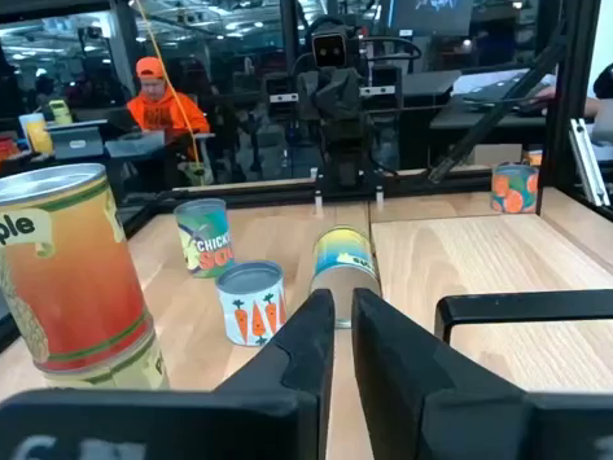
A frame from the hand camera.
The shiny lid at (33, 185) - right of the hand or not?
No
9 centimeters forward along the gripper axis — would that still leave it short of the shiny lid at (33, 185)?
Yes
